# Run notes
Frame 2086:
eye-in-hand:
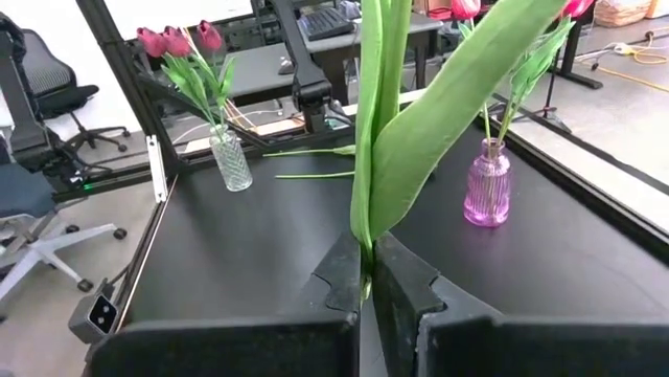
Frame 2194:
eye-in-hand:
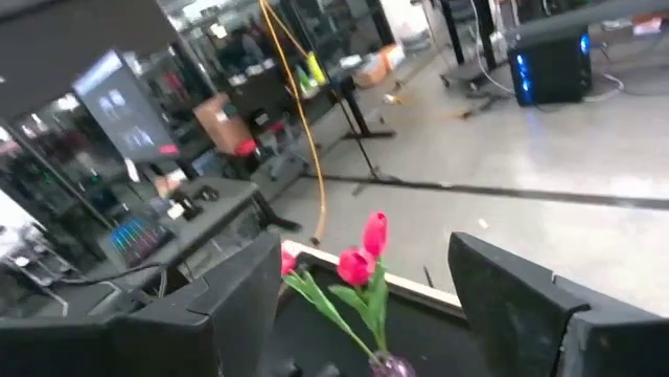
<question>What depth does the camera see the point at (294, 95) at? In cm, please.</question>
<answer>around 260 cm</answer>
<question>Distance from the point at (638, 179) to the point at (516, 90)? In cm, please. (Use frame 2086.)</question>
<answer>around 198 cm</answer>
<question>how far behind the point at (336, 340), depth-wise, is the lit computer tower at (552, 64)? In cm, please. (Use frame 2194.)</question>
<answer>around 182 cm</answer>
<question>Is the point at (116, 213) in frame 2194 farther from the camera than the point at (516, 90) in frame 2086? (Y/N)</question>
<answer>Y</answer>
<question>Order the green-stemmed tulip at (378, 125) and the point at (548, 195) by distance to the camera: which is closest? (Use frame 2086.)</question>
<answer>the green-stemmed tulip at (378, 125)</answer>
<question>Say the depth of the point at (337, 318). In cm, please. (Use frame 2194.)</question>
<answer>around 42 cm</answer>
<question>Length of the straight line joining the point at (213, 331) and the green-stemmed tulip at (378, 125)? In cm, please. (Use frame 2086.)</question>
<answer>around 7 cm</answer>
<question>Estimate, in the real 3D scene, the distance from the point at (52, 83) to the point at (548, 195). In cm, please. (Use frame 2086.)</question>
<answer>around 377 cm</answer>
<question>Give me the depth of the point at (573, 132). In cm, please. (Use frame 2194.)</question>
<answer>around 225 cm</answer>
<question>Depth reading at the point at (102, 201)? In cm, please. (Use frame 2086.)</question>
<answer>around 240 cm</answer>
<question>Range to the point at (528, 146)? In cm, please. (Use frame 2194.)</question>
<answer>around 235 cm</answer>
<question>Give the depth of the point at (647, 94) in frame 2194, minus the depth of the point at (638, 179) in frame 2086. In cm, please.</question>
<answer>43 cm</answer>
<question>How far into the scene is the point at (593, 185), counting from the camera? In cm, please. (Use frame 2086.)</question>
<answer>around 54 cm</answer>
